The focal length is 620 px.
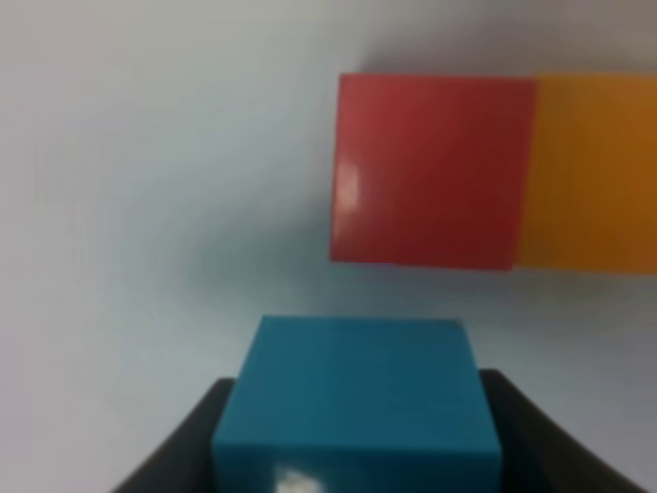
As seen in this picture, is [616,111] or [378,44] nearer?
[616,111]

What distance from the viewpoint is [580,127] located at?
0.13 meters

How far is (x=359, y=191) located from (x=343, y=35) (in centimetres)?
5.7

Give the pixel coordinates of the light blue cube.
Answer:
[354,395]

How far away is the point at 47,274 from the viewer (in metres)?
0.19

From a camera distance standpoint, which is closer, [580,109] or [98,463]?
[98,463]

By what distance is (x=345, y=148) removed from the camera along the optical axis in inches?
5.23

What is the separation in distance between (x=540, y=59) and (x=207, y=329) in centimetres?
12.0

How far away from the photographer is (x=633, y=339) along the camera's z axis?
0.581ft

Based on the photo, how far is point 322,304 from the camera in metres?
0.18

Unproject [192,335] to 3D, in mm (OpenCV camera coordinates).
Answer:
(-42, 27, 189)

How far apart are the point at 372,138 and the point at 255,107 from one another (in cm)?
5.5

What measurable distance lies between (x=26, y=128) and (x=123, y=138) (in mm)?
29

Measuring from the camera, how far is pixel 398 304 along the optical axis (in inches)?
7.13

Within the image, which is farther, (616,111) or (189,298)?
(189,298)

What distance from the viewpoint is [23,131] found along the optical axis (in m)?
0.18

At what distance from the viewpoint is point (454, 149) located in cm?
13.0

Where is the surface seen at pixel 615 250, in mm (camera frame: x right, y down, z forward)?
(60, 1, 132)
